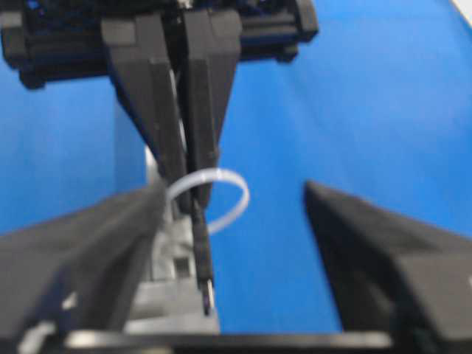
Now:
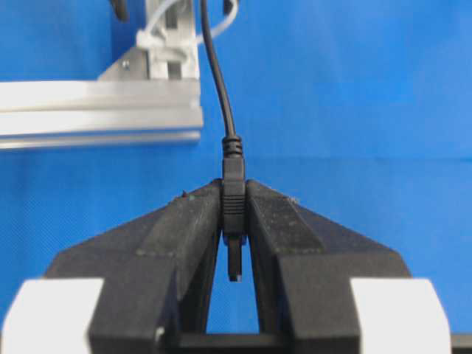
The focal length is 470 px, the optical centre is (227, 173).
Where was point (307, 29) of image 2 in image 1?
hidden
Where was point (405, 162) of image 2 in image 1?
out of view
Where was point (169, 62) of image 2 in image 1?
[175, 258]
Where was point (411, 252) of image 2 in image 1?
out of view
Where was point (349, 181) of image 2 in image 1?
out of view
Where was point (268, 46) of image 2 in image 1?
[292, 224]
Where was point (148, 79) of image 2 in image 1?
[152, 280]
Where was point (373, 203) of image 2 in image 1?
out of view
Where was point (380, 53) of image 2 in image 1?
[424, 216]
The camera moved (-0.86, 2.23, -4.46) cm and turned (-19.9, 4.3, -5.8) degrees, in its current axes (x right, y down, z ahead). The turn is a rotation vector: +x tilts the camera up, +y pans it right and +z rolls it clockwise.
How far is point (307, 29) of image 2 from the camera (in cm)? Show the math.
Same point in image 1: hidden, so can't triangulate
Depth ≈ 32.5 cm
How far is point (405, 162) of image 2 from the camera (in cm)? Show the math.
Same point in image 1: out of view, so can't triangulate
Depth ≈ 30.6 cm
